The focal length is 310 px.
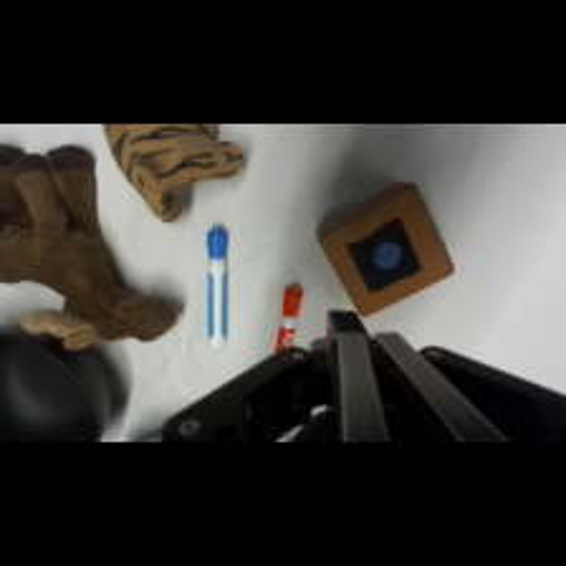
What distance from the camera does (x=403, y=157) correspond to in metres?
0.268

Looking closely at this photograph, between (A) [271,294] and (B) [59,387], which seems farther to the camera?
(B) [59,387]

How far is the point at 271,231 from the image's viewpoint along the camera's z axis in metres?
0.292

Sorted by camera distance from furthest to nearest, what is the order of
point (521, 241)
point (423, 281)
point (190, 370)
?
point (190, 370) → point (521, 241) → point (423, 281)

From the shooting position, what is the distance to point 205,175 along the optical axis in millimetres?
229

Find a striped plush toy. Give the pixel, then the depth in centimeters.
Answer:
(170, 157), 21.1 centimeters

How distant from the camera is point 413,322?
0.312 meters

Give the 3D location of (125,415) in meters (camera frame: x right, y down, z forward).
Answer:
(-0.190, 0.155, 0.366)

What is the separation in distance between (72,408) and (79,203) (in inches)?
9.61

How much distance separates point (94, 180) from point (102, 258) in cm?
7.4

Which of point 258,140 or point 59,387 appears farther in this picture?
point 59,387

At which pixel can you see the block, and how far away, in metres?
(385, 251), 0.255 metres

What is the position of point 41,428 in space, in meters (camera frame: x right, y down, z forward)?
(-0.288, 0.169, 0.363)

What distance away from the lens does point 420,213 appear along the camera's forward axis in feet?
0.800

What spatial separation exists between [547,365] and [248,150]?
1.215 feet

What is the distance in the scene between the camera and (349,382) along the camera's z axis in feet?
0.287

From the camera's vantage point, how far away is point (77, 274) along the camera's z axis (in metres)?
0.265

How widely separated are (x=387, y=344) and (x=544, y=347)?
30.9 centimetres

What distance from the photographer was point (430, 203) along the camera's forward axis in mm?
278
